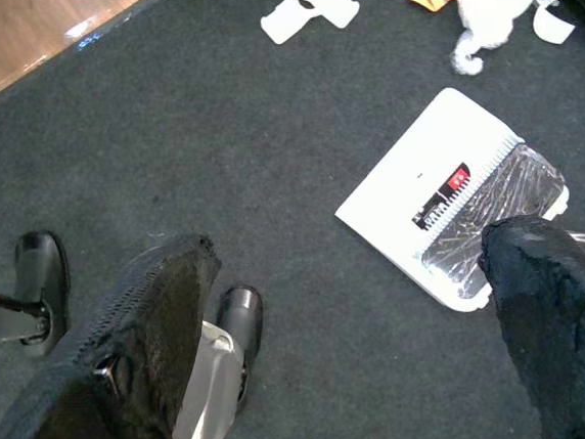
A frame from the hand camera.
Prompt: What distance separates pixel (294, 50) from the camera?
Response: 0.705 m

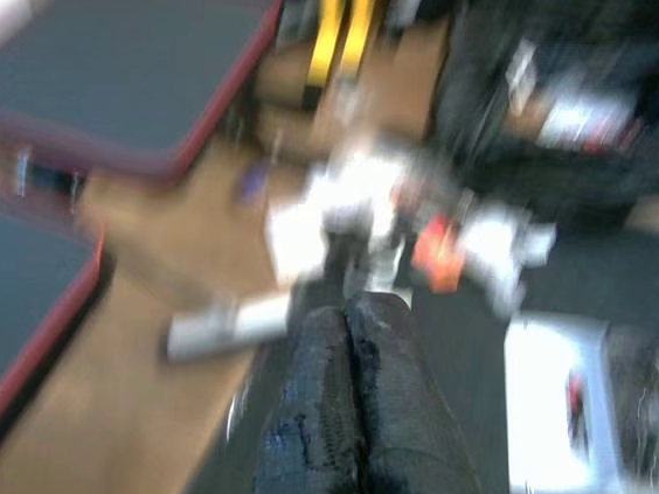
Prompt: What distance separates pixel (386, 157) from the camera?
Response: 0.969 m

